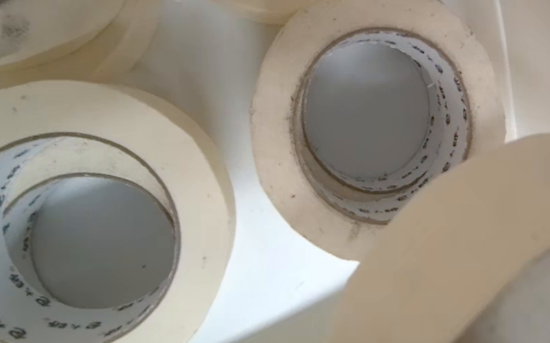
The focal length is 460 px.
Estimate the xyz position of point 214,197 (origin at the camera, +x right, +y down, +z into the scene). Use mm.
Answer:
(-22, 9, 200)

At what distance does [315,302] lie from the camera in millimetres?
280

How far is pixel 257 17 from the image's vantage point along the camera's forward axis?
9.27 inches

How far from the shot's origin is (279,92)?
0.194 m

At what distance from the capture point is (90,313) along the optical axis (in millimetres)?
239

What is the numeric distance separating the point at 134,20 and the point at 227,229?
0.107 m

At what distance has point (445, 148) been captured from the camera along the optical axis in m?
0.220

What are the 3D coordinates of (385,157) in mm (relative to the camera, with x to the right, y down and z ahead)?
(66, -8, 265)

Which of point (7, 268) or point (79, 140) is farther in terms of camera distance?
point (7, 268)

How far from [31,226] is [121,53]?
9.4cm

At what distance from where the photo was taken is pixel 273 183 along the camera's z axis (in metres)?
0.199

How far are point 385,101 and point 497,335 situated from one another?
210 millimetres

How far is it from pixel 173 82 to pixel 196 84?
0.036 ft

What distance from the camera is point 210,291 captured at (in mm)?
206

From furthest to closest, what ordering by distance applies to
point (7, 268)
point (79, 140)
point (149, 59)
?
point (149, 59) → point (7, 268) → point (79, 140)

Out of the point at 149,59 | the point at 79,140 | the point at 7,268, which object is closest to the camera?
the point at 79,140

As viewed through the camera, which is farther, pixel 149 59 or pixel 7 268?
pixel 149 59

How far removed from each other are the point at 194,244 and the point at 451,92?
0.421ft

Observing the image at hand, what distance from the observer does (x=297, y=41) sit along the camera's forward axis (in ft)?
0.627

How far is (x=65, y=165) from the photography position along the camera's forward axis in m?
0.232

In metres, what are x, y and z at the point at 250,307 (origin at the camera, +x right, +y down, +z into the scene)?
(-0.010, 0.071, 0.280)

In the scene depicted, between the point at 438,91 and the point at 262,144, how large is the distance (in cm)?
9.6
